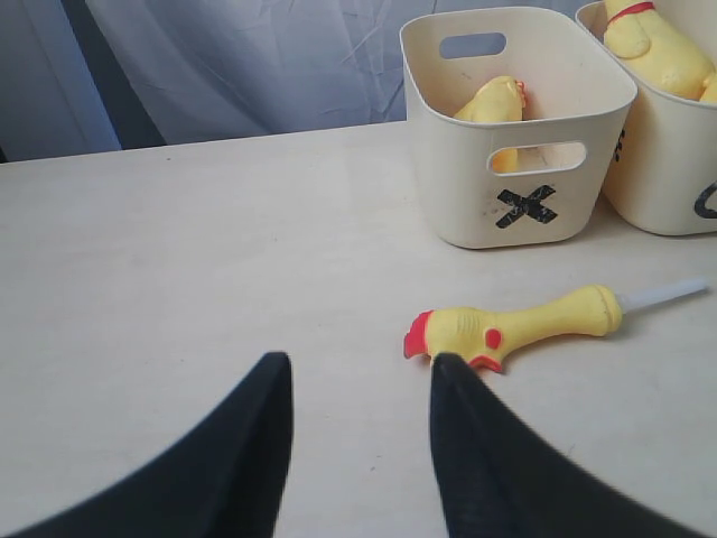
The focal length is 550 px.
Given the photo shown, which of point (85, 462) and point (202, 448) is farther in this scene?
point (85, 462)

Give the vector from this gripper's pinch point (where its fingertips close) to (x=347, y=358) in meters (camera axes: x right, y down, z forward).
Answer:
(-0.009, 0.062, 0.332)

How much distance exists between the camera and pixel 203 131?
3.387 ft

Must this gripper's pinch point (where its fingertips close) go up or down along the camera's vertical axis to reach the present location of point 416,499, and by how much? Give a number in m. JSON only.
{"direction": "down", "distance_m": 0.136}

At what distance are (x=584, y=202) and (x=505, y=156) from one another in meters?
0.113

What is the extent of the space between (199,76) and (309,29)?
23.6cm

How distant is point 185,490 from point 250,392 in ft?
0.093

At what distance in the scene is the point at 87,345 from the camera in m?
0.479

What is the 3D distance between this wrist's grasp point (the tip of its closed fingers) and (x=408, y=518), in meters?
0.279

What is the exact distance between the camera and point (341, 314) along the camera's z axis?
0.486 metres

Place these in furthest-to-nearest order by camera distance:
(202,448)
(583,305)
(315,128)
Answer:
(315,128) → (583,305) → (202,448)

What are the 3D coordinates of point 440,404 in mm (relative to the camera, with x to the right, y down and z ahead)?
(16, 31, 106)

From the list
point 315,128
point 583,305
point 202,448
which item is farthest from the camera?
point 315,128

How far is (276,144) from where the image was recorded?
2.324ft

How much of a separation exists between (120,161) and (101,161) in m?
0.025

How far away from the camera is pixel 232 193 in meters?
0.632

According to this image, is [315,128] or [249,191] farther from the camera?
[315,128]

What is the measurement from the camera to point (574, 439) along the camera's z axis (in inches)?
15.30

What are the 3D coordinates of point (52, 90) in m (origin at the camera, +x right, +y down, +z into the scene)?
(-0.558, -0.281, 1.021)

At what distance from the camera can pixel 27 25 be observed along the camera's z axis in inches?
36.65

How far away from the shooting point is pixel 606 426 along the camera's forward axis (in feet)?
1.293

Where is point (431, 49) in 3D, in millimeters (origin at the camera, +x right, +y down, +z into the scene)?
(84, -219, 626)

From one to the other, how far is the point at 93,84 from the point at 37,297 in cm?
61.1

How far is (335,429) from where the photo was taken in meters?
0.405

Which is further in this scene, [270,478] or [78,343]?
[78,343]

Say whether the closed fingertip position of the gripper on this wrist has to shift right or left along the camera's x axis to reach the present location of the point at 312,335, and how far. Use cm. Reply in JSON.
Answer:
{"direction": "left", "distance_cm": 4.0}

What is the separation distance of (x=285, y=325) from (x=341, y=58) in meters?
0.504
